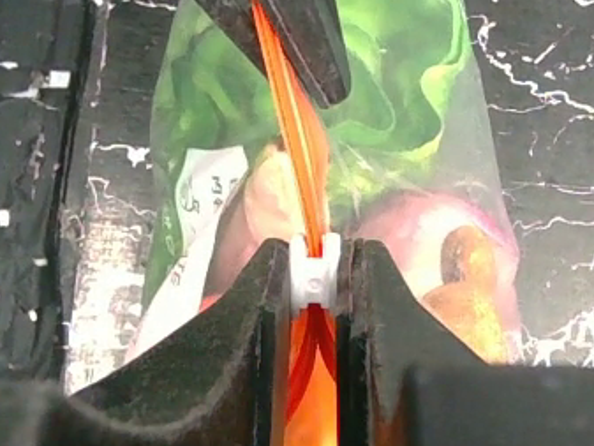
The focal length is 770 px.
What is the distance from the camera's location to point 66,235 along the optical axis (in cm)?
39.7

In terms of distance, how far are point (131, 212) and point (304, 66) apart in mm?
267

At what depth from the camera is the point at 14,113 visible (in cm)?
40.0

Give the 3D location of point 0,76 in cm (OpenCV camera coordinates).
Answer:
(-15.1, -7.6, 40.0)

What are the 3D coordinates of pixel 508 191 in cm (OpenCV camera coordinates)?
(11.4, -1.7, 40.4)

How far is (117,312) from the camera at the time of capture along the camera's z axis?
1.289 ft

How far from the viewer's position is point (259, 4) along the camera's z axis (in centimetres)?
13.3

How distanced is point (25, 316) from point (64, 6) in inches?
6.32

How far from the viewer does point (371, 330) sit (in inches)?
3.80

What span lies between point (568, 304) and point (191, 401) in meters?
0.362

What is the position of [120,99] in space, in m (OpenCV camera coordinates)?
(-0.090, -0.064, 0.401)

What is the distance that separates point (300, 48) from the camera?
0.459 ft

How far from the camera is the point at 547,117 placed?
16.06 inches

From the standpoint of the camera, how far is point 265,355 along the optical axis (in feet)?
0.295

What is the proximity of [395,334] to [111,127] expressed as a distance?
13.00 inches

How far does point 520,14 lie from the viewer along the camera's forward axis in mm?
412
